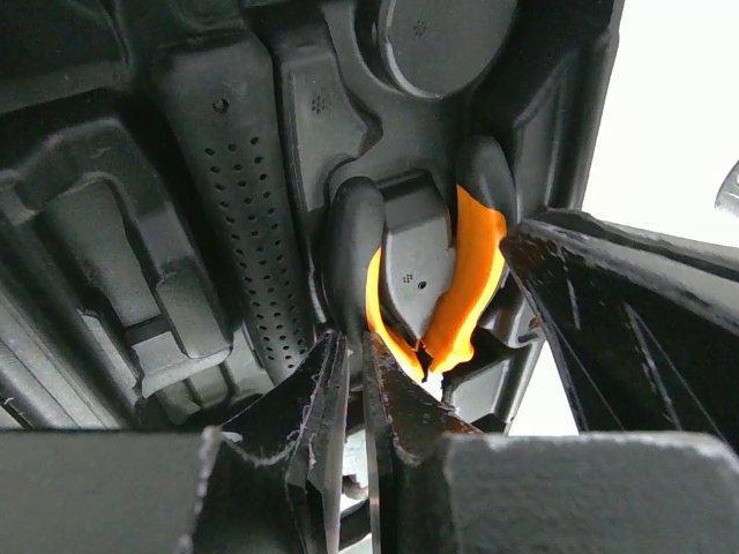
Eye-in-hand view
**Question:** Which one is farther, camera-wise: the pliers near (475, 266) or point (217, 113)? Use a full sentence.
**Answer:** Measured from the camera, the farther of the pliers near (475, 266) and point (217, 113) is the pliers near (475, 266).

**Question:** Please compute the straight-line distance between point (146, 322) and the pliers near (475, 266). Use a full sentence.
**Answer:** The real-world distance between point (146, 322) and the pliers near (475, 266) is approximately 9.5cm.

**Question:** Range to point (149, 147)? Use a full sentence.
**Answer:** In this image, the depth of point (149, 147) is roughly 9.9cm.

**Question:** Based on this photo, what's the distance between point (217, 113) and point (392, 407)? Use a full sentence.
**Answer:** The estimated distance from point (392, 407) to point (217, 113) is 6.5cm.

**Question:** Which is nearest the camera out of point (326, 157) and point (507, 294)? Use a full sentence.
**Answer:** Between point (507, 294) and point (326, 157), the nearer to the camera turns out to be point (326, 157).

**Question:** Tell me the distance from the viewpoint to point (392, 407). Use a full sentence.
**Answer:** Relative to the camera, point (392, 407) sits at a depth of 8.6cm.

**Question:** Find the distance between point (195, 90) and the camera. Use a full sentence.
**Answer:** The distance between the lens and point (195, 90) is 9.3cm.

